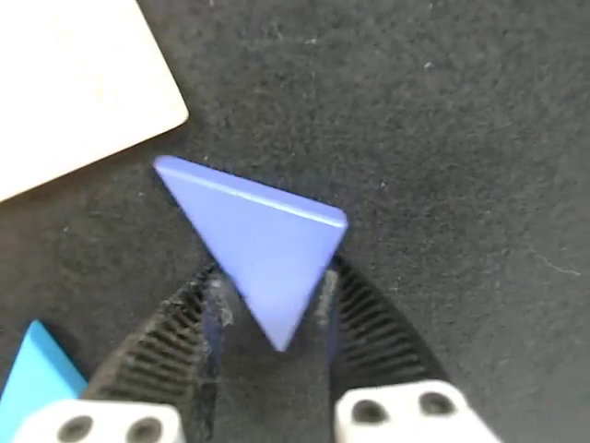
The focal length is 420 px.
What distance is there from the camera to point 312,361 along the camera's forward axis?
0.14 metres

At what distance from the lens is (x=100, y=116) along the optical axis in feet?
0.32

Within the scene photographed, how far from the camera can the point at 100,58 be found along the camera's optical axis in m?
0.09

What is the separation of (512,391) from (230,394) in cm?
11.1

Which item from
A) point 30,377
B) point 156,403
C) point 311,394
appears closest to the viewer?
point 156,403

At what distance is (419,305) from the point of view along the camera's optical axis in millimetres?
139

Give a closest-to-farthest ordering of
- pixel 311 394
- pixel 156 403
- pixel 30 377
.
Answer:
pixel 156 403, pixel 30 377, pixel 311 394

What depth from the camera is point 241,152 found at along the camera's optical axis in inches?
4.27

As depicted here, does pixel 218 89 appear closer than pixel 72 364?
Yes

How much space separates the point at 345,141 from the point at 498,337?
96mm

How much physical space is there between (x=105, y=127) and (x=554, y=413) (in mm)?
203

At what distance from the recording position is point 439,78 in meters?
0.11

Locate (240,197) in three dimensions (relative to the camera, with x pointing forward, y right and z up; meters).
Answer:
(0.106, -0.013, 0.005)

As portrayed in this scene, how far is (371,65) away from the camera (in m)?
0.10

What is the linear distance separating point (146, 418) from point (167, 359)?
0.055ft

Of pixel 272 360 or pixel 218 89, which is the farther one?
pixel 272 360

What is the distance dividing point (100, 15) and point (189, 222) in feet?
0.17

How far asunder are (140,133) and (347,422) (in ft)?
0.26

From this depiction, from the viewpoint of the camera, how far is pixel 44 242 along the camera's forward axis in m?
0.11

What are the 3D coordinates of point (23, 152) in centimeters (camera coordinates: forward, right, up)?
(10.0, -6.3, 1.5)

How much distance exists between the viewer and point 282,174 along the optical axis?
113 millimetres

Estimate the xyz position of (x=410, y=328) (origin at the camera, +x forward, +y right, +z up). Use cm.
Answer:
(9.8, 2.8, -2.6)

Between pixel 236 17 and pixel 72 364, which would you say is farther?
pixel 72 364
